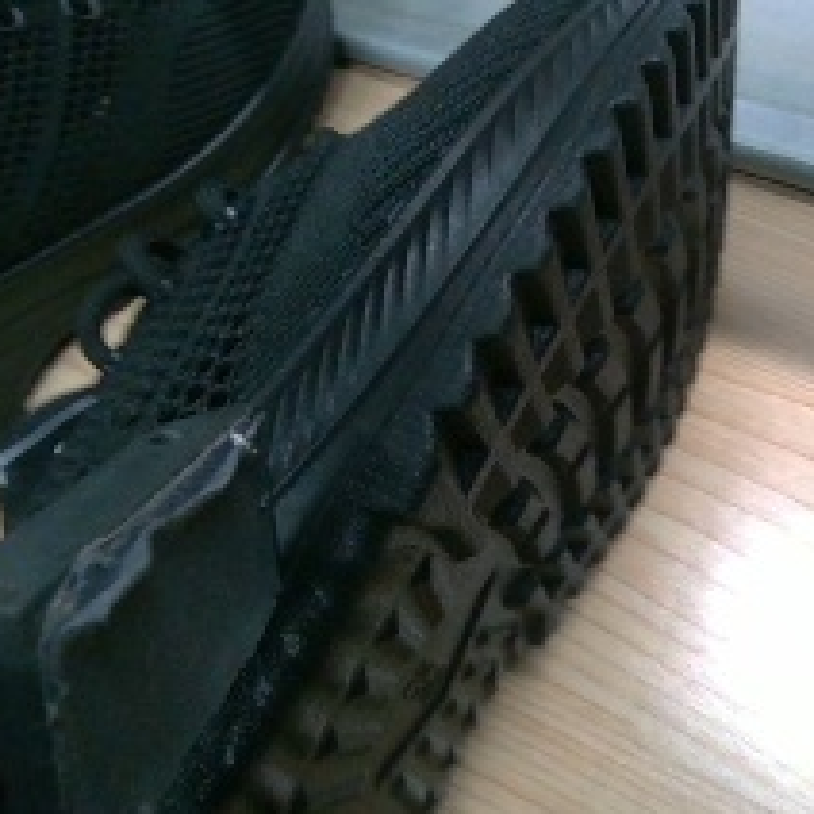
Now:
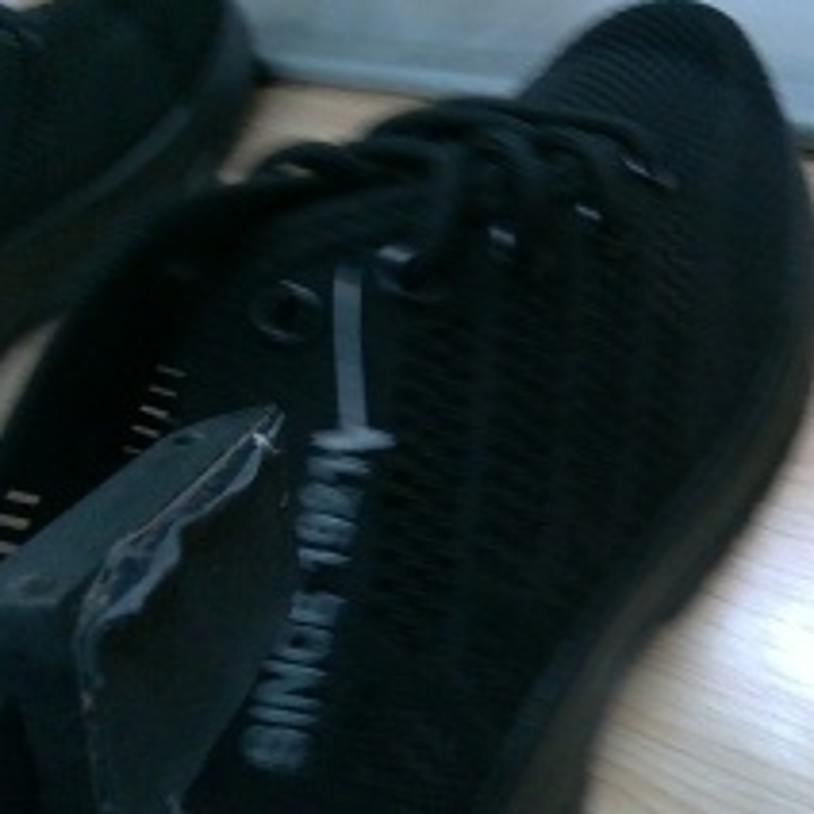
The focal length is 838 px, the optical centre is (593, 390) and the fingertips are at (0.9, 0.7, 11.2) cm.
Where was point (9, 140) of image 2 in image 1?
[58, 128]
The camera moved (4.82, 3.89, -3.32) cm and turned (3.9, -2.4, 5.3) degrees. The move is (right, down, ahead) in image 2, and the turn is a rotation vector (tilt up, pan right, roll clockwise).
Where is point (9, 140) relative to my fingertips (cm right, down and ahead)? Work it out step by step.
Same point in image 1: (58, 128)
Lens distortion: small
Without the rotation = (58, 128) rotated by (-3.9, 2.4, -5.3) degrees = (96, 242)
Shift in y = 242 - 140 = 102 px
Pixels from centre = 242 - 390 = -148 px
Depth = (focal length * move down - pixels from centre * move ahead) / shift = (838 * 3.89 - (-148) * (-3.32)) / 102 = (3259.82 - 491.36) / 102 = 2768.46 / 102 = 27.1 cm
Right of the camera ~ -19.1 cm
Down from the camera ~ -8.2 cm
Offset = (right, down, depth) - fingertips = (-19.1, -8.2, 27.1) - (0.9, 0.7, 11.2) = (-20.0, -8.9, 15.9) cm
Between the fingers? no
